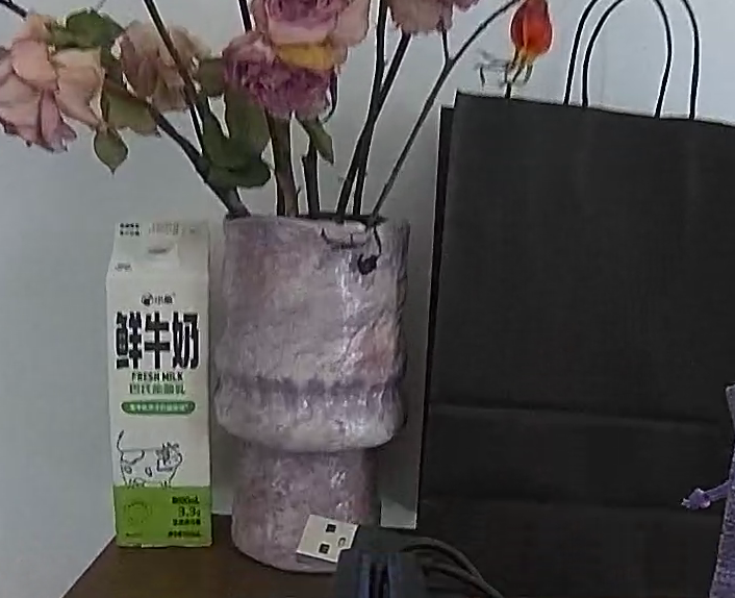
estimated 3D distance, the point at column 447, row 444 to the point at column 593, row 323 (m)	0.124
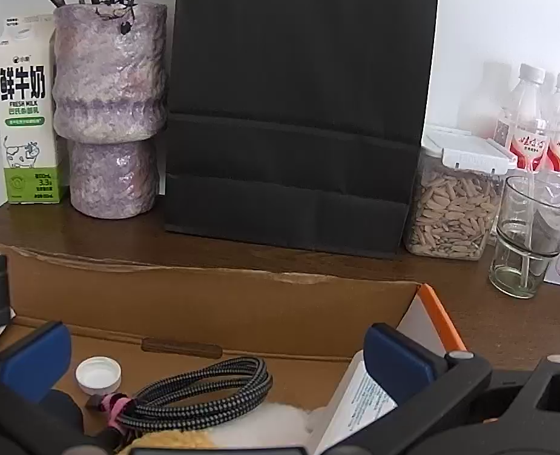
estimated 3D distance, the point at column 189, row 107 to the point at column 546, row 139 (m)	0.424
